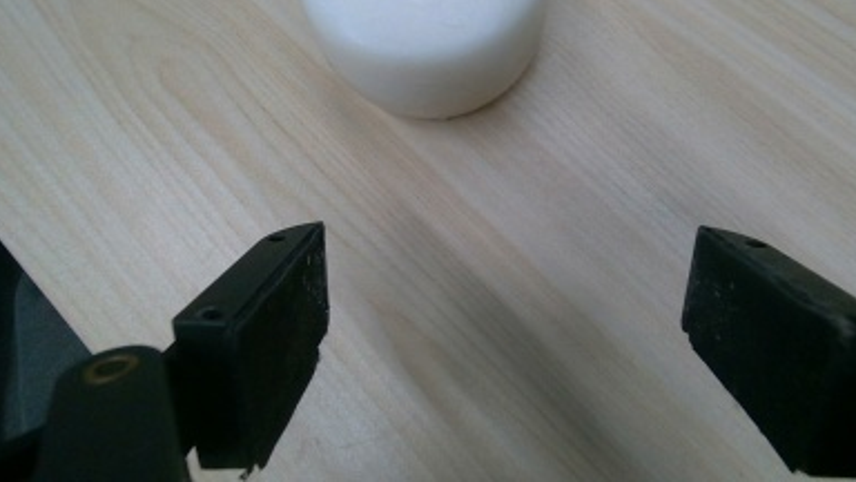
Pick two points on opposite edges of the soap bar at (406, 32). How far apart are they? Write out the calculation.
Actual size ≈ 5.8 cm
Opposite edges: (315, 32), (542, 32)
Size in pixels = 542 - 315 = 227 px
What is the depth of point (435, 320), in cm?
13.7
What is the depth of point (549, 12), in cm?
15.2
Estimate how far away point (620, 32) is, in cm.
14.9
